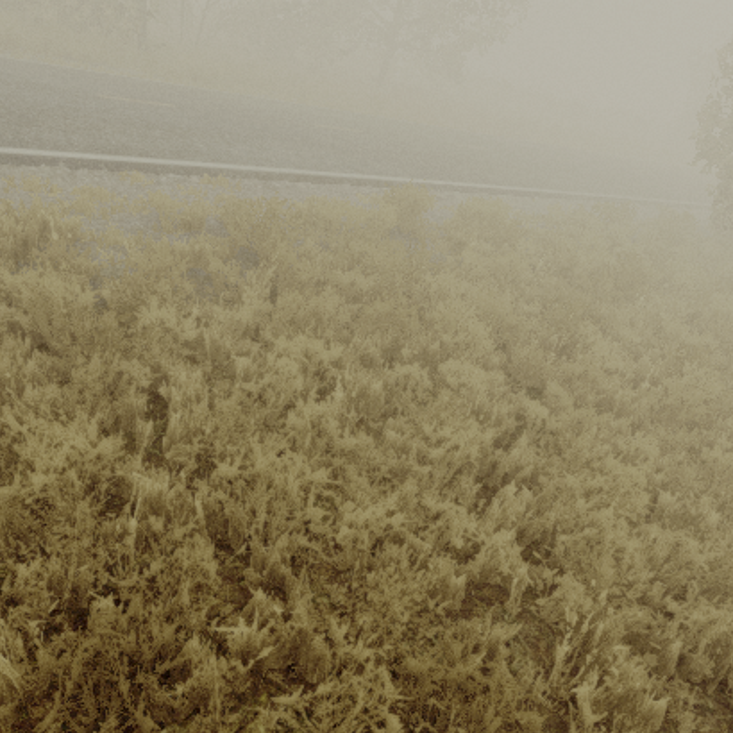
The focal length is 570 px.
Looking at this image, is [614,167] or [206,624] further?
[614,167]

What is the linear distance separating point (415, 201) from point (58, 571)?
8.16 m

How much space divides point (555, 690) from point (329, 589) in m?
1.40

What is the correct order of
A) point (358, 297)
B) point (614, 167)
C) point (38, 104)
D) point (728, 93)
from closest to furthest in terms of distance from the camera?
point (358, 297) < point (38, 104) < point (728, 93) < point (614, 167)

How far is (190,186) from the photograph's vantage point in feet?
28.1

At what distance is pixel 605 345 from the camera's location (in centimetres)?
673

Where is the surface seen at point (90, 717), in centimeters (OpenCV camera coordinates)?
(-118, 150, 231)

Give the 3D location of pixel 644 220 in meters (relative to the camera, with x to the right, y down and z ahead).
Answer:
(6.98, -3.59, 14.79)

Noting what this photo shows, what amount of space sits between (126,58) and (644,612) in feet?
65.7

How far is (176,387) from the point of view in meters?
4.46

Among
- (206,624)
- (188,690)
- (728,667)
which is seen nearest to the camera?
(188,690)

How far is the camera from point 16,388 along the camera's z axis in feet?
13.1

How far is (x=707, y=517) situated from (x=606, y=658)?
1.97 m

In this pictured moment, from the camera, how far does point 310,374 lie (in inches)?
192

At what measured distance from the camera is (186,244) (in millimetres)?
6985

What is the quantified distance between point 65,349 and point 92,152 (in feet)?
18.4

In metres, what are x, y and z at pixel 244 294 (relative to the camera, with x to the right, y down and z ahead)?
(-1.23, -0.70, 5.82)

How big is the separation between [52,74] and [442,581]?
13.5 m

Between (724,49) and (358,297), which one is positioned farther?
(724,49)

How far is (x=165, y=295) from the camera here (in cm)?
482

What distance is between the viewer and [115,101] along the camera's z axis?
11414mm

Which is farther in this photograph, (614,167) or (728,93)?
(614,167)

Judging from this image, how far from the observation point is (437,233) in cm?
988
